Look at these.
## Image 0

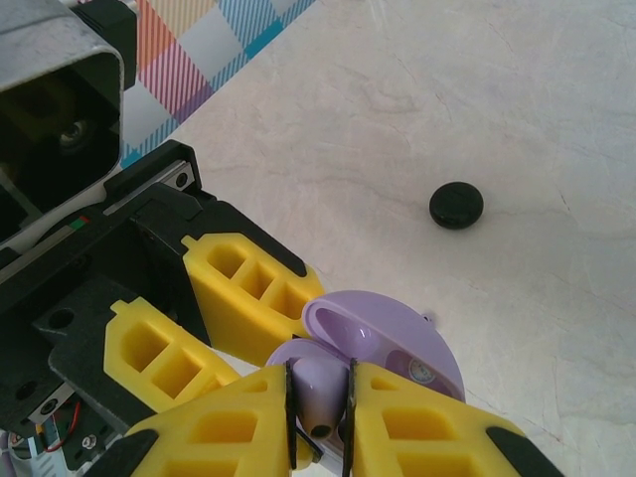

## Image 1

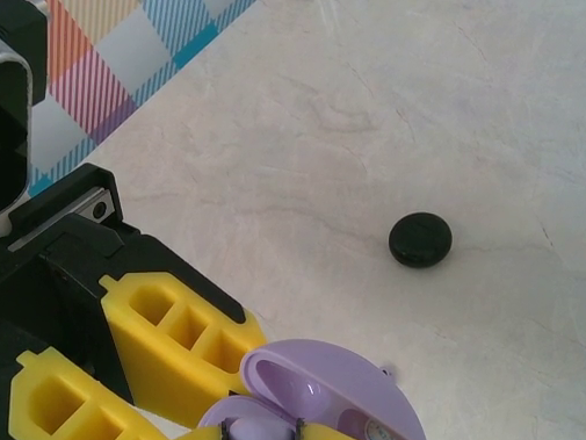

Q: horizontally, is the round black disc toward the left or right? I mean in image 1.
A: right
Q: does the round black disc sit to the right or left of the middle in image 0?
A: right
